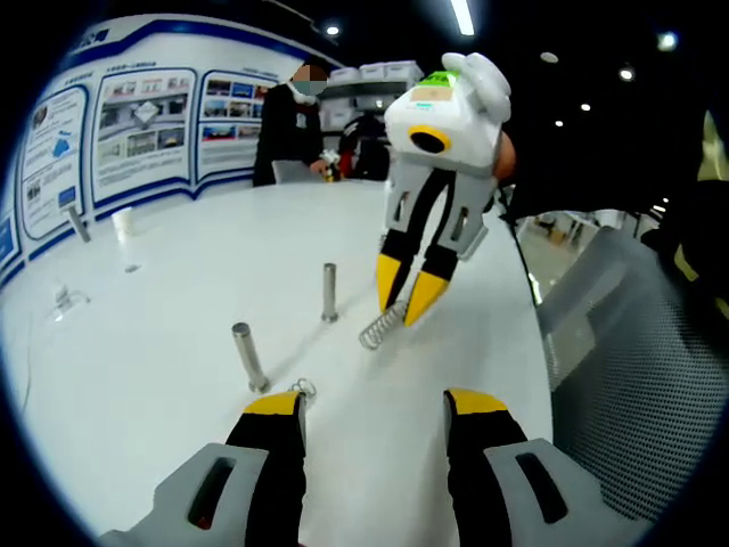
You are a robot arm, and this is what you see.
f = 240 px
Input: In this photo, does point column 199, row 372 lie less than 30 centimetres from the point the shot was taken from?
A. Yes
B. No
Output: A
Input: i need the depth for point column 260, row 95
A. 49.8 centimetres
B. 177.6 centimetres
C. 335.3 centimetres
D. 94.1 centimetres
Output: B
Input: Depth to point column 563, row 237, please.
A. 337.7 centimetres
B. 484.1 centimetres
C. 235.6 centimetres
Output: A
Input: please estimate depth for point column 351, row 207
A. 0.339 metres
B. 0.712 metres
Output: B
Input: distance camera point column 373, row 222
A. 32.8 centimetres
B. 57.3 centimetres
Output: B
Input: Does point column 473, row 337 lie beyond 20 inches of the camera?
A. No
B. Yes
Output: A
